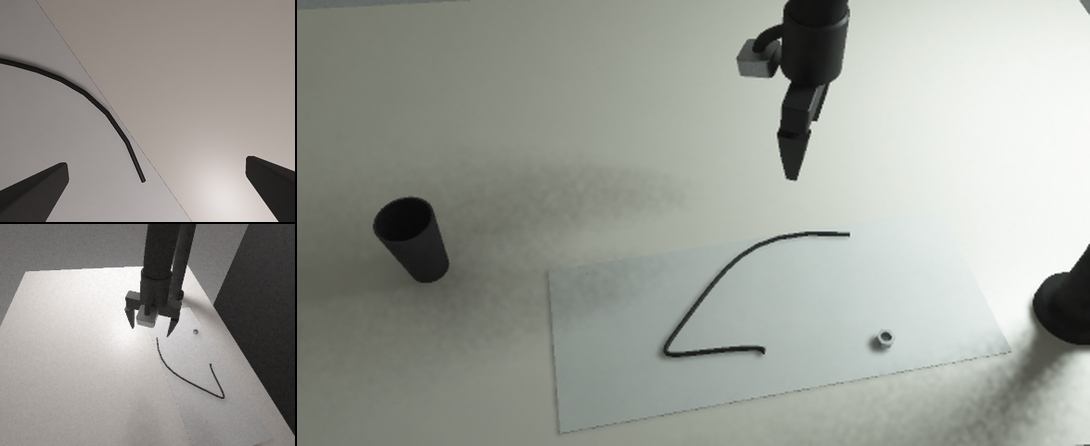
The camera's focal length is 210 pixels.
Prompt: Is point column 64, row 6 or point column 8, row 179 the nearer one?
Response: Point column 64, row 6 is the nearer one.

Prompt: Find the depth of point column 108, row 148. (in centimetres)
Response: The depth is 24.6cm.

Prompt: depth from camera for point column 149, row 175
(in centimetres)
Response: About 25.5cm.

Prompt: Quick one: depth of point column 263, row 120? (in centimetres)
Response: It's about 23.9cm away.

